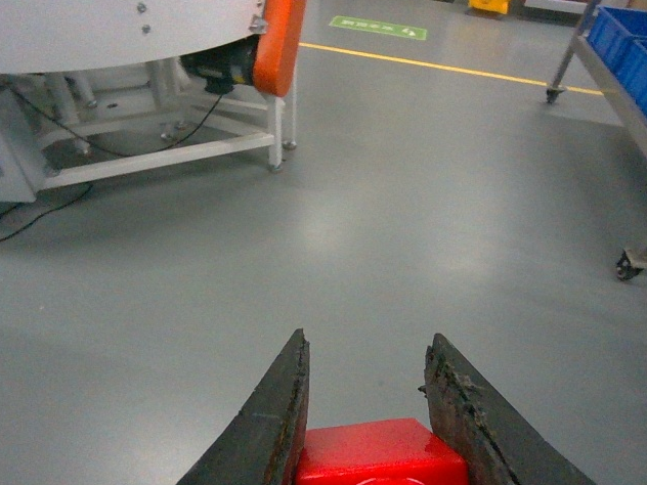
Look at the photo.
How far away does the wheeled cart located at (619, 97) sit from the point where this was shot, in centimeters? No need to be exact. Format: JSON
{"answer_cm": 173}
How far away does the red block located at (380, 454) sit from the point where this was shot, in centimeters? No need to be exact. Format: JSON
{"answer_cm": 8}
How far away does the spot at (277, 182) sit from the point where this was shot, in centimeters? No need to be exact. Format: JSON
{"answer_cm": 176}
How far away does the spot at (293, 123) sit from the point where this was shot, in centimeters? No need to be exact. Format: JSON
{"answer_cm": 189}
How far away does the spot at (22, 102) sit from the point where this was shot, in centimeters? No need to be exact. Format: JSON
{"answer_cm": 146}
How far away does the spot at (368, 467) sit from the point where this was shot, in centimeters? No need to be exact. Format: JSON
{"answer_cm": 8}
